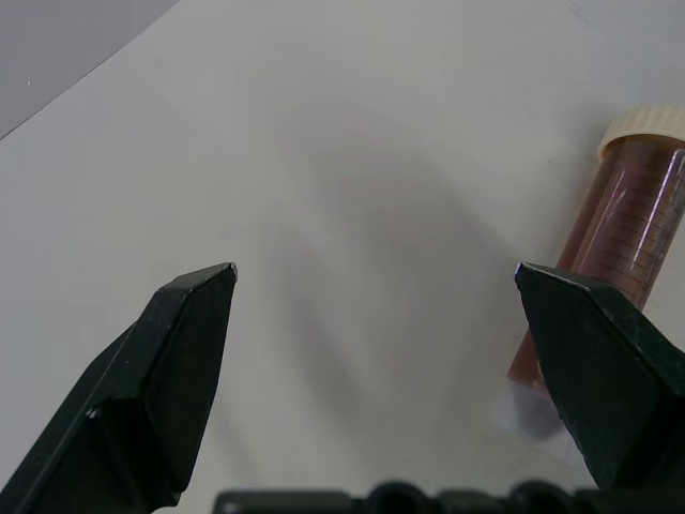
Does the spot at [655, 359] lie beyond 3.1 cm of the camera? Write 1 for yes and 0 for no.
1
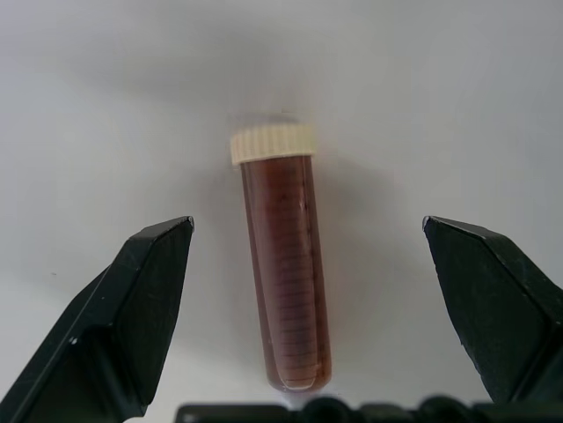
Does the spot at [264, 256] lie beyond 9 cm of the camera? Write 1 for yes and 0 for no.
1
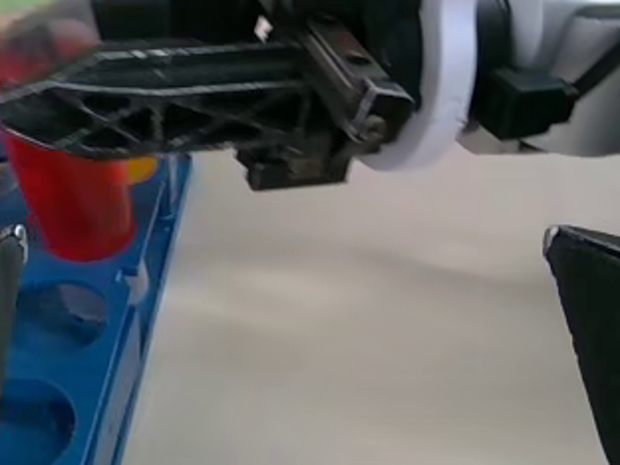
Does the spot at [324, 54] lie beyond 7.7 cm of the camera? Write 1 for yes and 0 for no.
1
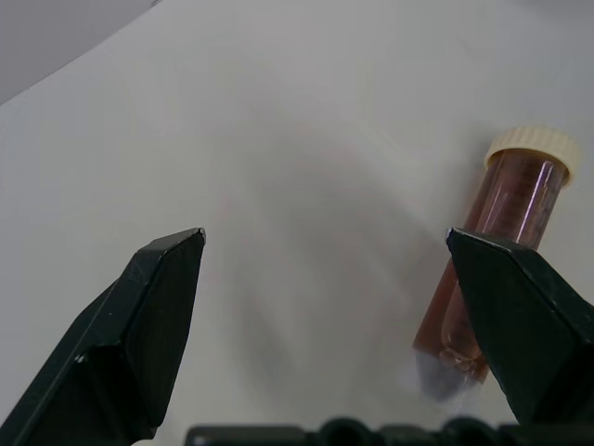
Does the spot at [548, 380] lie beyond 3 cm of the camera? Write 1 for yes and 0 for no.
1
